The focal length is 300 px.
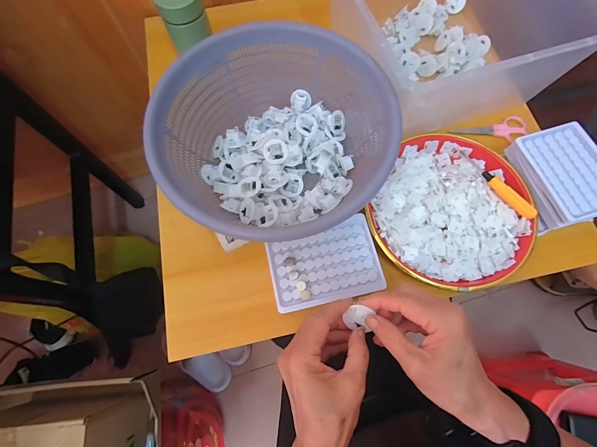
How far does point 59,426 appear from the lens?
33.3cm

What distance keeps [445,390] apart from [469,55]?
1.730ft

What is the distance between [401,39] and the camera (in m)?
0.50

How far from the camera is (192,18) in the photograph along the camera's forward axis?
0.43 metres

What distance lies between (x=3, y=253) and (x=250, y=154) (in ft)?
1.23

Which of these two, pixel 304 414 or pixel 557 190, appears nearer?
pixel 304 414

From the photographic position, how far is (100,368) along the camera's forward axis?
761 mm

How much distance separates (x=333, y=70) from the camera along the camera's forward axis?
0.40m

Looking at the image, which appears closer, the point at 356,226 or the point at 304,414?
the point at 304,414

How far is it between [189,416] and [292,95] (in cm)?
65.0

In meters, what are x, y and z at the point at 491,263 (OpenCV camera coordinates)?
(0.245, 0.050, 0.377)

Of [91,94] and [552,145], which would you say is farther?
[91,94]

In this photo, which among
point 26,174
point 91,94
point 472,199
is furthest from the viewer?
point 26,174

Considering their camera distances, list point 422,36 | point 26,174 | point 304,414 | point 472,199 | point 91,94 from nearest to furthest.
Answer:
point 304,414 < point 472,199 < point 422,36 < point 91,94 < point 26,174

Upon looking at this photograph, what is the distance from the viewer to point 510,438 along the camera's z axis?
0.749ft

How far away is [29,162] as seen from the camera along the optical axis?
36.11 inches

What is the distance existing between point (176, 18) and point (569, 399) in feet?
2.98

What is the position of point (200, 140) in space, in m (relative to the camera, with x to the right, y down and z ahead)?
(-0.141, -0.119, 0.427)

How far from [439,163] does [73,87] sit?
776 mm

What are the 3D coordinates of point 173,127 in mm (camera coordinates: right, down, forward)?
(-159, -123, 379)

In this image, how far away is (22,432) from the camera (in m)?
0.33

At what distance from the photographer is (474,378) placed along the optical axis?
231 mm

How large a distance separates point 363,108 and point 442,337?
29.7cm
